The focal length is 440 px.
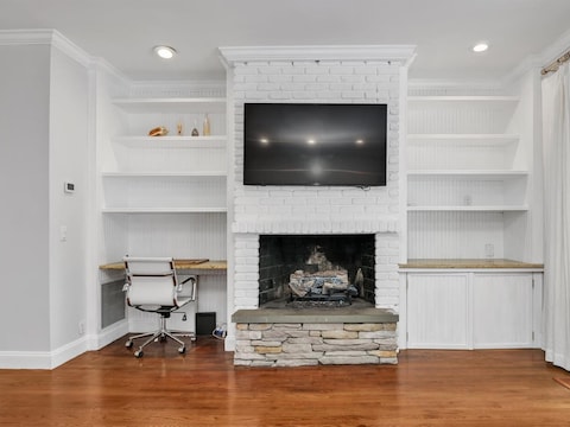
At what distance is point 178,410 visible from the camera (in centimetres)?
276

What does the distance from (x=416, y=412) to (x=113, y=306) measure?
3070mm

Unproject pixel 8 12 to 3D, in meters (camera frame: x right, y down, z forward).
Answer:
(-1.99, -1.45, 3.24)

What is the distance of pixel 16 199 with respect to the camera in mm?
3592

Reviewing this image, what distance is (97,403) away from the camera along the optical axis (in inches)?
114

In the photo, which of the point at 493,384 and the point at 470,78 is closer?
the point at 493,384

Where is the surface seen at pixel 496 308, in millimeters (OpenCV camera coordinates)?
(1915, 863, 3967)

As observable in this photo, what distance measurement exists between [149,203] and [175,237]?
0.46m

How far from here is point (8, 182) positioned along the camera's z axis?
3.59 meters

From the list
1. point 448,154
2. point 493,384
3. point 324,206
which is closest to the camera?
point 493,384

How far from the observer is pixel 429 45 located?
3742 mm

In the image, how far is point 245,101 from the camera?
3.94 m

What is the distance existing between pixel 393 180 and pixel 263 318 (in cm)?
164

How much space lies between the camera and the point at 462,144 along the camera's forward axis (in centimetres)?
452

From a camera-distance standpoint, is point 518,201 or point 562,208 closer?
point 562,208

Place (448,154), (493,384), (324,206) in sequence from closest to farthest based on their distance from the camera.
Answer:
(493,384)
(324,206)
(448,154)

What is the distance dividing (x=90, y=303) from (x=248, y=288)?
1.49m

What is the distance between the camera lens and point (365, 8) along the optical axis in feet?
10.2

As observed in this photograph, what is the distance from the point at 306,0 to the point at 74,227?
271cm

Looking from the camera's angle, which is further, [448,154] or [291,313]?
[448,154]

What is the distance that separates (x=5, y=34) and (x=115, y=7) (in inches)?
43.7

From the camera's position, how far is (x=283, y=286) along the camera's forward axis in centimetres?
424

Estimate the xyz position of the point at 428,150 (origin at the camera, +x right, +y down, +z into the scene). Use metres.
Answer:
(1.50, -0.67, 4.62)
